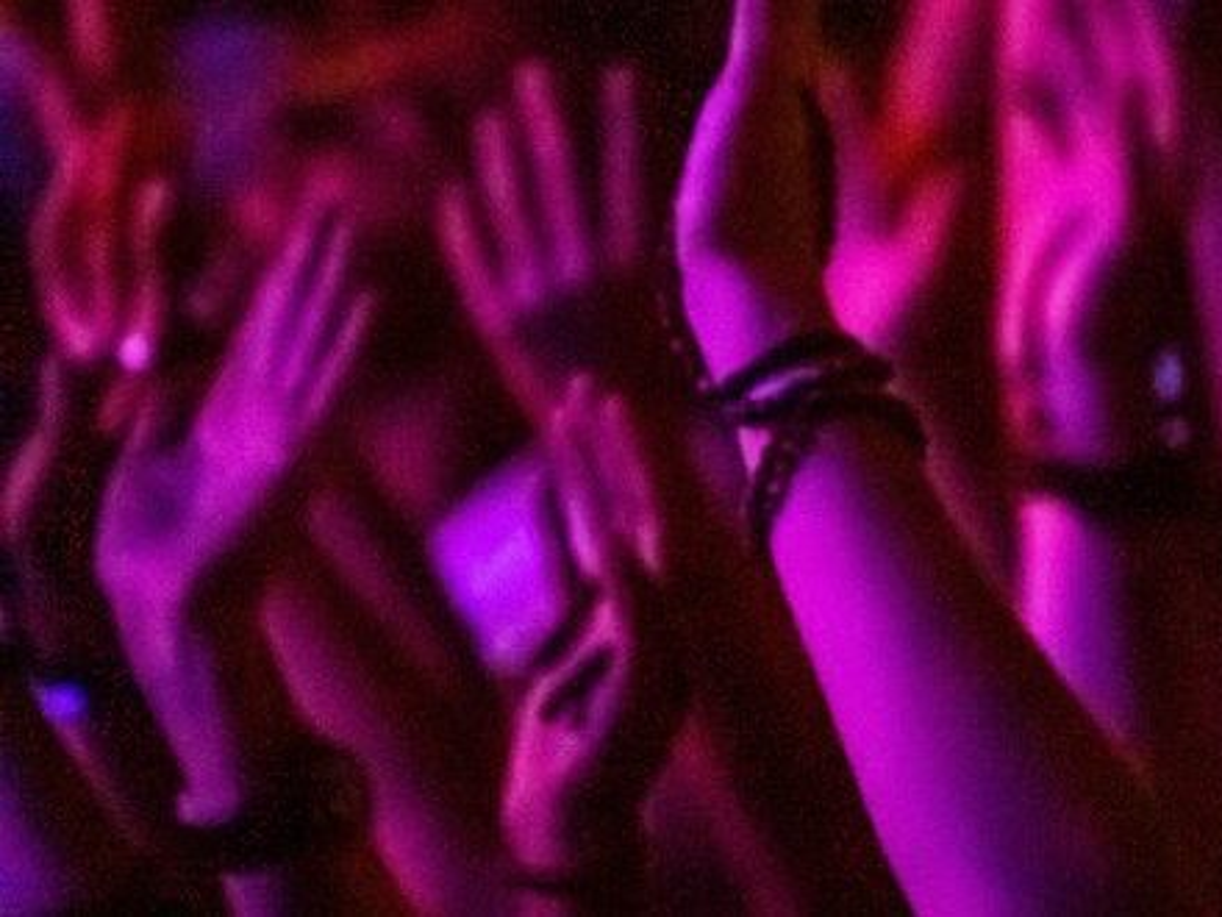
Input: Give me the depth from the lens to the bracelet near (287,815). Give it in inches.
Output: 37.4 inches
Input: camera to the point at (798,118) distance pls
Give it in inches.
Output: 34.6 inches
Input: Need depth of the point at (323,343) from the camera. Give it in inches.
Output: 39.0 inches
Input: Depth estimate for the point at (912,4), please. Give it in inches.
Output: 40.9 inches
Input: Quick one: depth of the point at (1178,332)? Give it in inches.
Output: 40.5 inches
